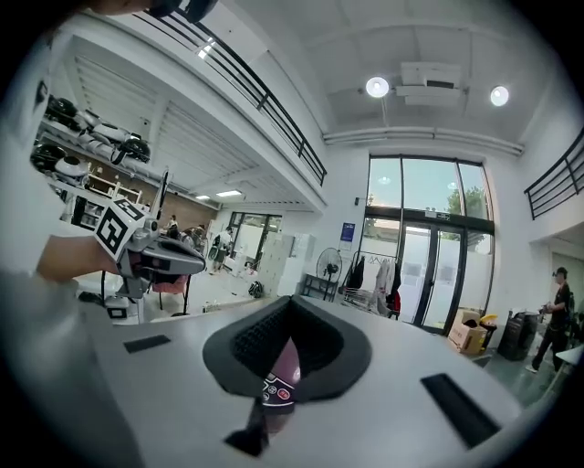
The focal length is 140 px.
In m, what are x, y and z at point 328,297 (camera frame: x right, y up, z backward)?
(0.862, -1.599, -3.031)

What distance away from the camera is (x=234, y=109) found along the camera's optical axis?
128.9 centimetres

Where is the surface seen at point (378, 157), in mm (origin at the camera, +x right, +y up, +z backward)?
(2598, 2191, -3529)

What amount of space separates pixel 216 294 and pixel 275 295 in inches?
56.67

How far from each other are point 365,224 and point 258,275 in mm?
3253

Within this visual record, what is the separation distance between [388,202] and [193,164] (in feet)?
16.56

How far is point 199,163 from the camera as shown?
279.6cm

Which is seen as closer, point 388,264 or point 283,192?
point 388,264

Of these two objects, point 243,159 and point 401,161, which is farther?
point 401,161

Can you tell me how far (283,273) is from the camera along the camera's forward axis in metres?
3.38

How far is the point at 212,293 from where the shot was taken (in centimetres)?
277.3

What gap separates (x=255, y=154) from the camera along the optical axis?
1797 mm

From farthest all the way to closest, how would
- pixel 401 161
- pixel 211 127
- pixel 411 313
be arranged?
pixel 401 161, pixel 411 313, pixel 211 127

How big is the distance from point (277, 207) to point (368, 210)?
9.277 feet

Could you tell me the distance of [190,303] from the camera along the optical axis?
206.9 cm

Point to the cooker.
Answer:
[278,377]

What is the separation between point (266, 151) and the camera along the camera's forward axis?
6.090 feet

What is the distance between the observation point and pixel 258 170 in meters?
2.53
